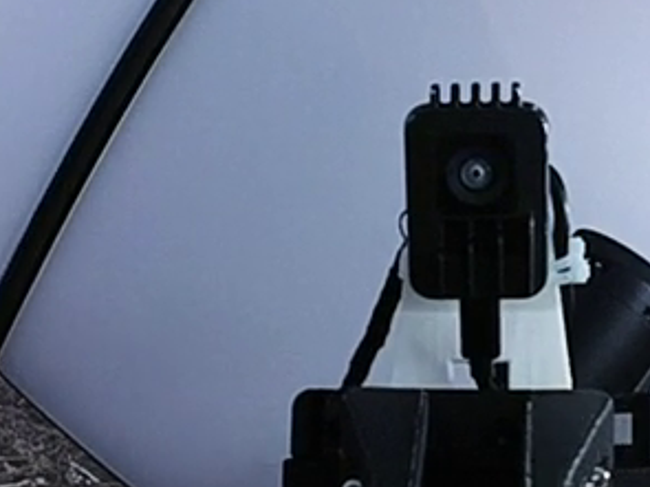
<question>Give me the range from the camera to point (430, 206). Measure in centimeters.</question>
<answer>19.1 cm</answer>
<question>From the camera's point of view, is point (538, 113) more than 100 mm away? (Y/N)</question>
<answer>Y</answer>
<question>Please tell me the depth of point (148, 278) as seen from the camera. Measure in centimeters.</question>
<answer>91.2 cm</answer>
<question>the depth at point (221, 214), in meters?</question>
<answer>0.888 m</answer>
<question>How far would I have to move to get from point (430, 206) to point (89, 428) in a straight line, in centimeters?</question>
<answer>84.3 cm</answer>
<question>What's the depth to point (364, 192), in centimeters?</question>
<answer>83.9 cm</answer>
